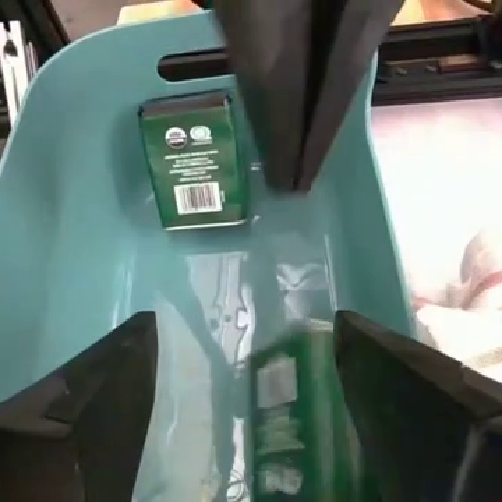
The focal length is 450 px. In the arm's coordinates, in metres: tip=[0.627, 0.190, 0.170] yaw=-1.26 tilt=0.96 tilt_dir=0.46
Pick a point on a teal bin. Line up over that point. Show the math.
Teal bin: pixel (80, 264)
Where the gripper would land: (287, 451)
Error right in the picture ≈ -0.126 m
Error up in the picture ≈ 0.115 m
Picture right, in the arm's axes = (cos(yaw), sin(yaw)) = (cos(-1.26), sin(-1.26)) = (0.306, -0.952)
Picture up, in the arm's axes = (-sin(yaw), cos(yaw)) = (0.952, 0.306)
Move = error right × picture right + error up × picture up = -0.126 × (0.306, -0.952) + 0.115 × (0.952, 0.306) = (0.071, 0.155) m
New position = tip + move = (0.627, 0.190) + (0.071, 0.155) = (0.698, 0.345) m
Distance to move = √(0.071² + 0.155²) = 0.170 m
Already lined up (within 0.02 m)? 0.170 ≥ 0.02, so no
